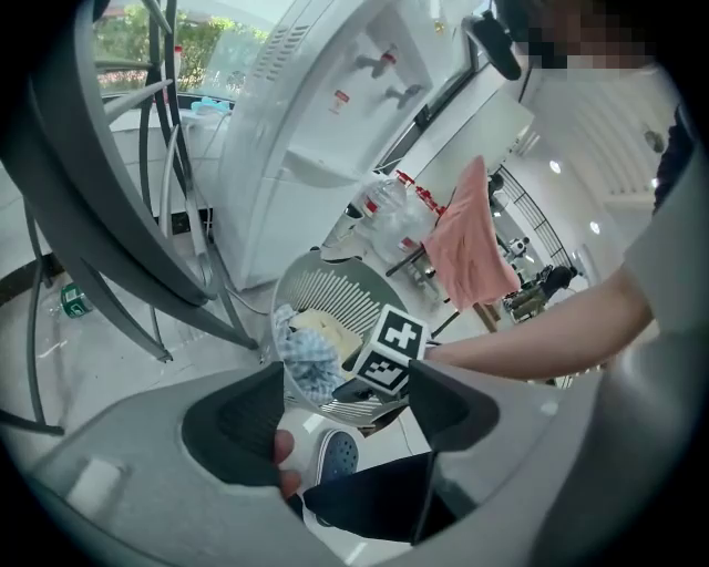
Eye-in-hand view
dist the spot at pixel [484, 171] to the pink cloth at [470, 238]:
337mm.
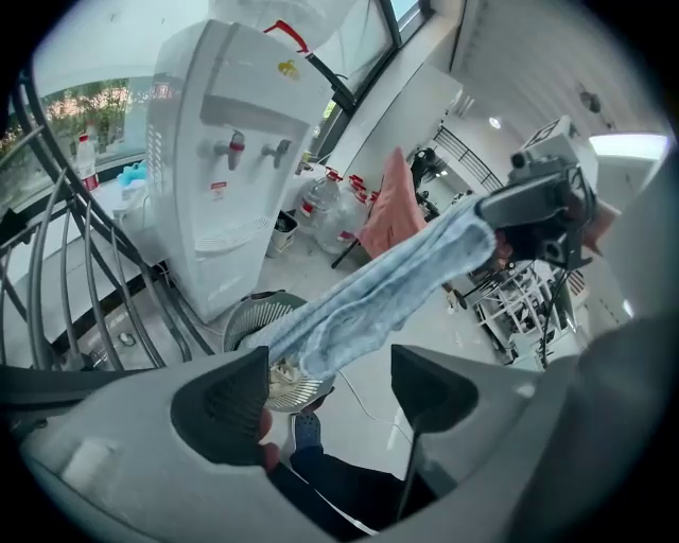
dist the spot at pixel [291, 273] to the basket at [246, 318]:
469mm.
